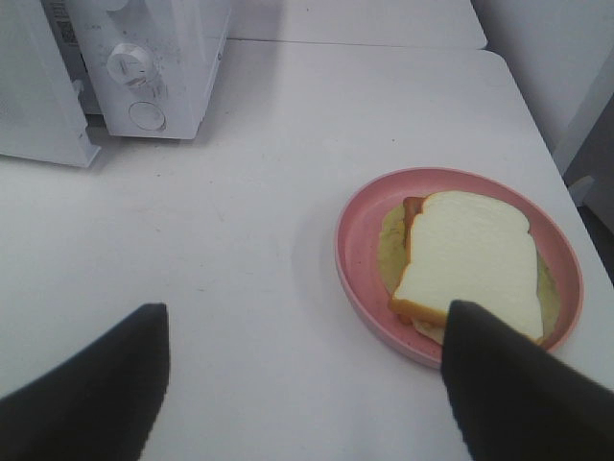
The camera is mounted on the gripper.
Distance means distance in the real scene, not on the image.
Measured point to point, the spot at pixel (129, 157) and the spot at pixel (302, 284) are 25 centimeters apart.
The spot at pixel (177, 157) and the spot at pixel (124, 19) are 15 centimeters apart.
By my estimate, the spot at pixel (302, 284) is 42 centimeters from the camera.
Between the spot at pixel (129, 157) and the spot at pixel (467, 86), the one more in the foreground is the spot at pixel (129, 157).
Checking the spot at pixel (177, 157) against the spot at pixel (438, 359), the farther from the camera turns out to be the spot at pixel (177, 157).
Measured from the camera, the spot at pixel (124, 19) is 42 centimeters away.
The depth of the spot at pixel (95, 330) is 39 centimeters.
